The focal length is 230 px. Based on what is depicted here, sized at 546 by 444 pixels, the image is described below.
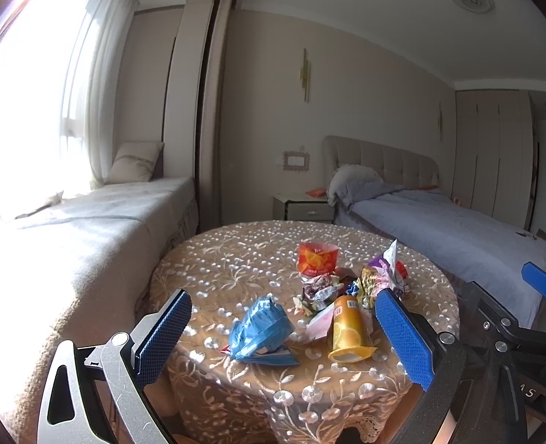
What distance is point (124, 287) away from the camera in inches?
12.11

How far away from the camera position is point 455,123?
8.403 feet

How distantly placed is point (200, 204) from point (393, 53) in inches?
117.11

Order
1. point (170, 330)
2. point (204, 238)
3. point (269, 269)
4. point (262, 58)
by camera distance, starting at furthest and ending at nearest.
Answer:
point (262, 58), point (204, 238), point (269, 269), point (170, 330)

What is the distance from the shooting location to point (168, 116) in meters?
1.424

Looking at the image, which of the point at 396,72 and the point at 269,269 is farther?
the point at 396,72

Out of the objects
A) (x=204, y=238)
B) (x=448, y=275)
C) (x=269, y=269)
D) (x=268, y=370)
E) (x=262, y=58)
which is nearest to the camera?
(x=268, y=370)

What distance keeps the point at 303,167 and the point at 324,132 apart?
438 millimetres

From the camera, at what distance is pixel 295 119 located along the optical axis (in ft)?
6.711

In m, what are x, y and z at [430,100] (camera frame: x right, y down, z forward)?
(2.249, -1.793, 2.335)

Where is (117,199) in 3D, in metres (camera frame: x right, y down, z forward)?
(-0.586, -0.091, 0.704)

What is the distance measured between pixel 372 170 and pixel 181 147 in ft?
5.928

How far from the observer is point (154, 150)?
1.424 meters

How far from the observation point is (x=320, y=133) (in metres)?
2.143

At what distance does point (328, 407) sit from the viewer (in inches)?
7.62

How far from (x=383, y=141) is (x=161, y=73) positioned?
2409 mm

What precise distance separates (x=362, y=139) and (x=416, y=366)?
2584mm

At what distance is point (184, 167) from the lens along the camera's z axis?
5.075 feet

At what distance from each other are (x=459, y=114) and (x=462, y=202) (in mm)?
1506

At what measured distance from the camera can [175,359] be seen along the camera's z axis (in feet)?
0.848

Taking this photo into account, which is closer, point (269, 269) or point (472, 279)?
point (269, 269)

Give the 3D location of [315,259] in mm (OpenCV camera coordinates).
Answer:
(75, 66, 391)

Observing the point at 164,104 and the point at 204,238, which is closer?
the point at 204,238
